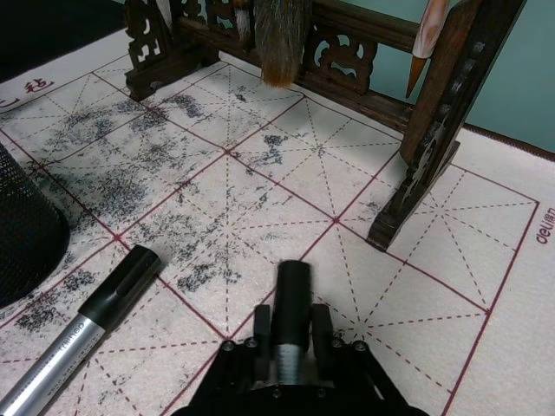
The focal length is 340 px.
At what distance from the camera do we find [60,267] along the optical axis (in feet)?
0.67

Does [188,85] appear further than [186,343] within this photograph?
Yes

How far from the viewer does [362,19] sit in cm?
17.9

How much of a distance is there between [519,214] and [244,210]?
0.18 m

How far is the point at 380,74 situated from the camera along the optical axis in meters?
0.31

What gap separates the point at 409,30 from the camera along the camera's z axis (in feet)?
0.54

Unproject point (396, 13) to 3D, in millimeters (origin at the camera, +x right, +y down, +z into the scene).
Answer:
(99, -159, 276)

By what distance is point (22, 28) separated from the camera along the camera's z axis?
0.41 metres

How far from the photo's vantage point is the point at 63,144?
27.5 cm

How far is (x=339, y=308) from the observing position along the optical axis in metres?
0.18

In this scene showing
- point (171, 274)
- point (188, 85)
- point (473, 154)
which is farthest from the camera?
point (188, 85)

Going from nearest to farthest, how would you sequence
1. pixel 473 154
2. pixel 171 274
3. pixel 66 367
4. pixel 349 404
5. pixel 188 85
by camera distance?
pixel 349 404 → pixel 66 367 → pixel 171 274 → pixel 473 154 → pixel 188 85

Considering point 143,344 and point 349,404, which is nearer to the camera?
point 349,404

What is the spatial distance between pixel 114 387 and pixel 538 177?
0.979ft

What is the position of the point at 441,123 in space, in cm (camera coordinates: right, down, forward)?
(8.0, -4.1, 16.3)

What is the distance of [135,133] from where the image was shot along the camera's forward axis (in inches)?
11.11

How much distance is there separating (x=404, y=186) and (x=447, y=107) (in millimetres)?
45

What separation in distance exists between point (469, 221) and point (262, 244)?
13.5 centimetres

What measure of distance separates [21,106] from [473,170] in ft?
1.27

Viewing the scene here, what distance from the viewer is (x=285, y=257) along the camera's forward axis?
0.673ft

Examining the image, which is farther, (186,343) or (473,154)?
(473,154)

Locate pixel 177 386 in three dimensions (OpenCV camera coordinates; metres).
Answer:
(-0.047, 0.085, 0.162)

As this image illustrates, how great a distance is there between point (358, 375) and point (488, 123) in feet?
0.81
